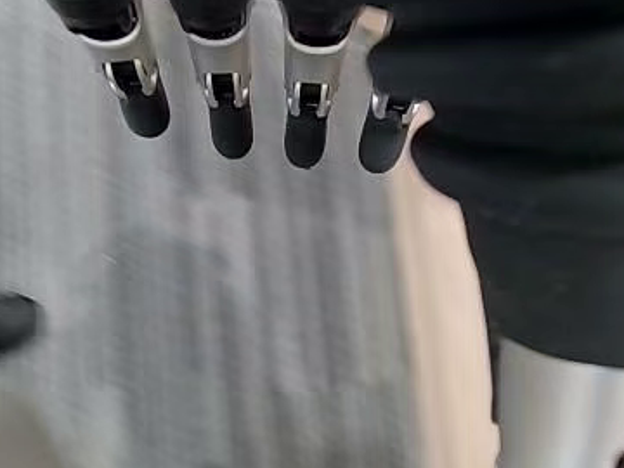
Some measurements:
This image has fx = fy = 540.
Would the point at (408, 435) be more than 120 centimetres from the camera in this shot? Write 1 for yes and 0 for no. 0
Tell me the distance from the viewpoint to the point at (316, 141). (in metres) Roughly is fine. The camera is 0.20 metres from the point at (316, 141).
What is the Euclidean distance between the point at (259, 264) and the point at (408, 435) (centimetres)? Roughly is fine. 29 centimetres
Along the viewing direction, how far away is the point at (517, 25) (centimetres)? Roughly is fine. About 6 centimetres from the camera.
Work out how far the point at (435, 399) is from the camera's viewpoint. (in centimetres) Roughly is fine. The point at (435, 399) sits about 69 centimetres away.
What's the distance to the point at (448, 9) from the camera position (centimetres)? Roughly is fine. Roughly 6 centimetres.
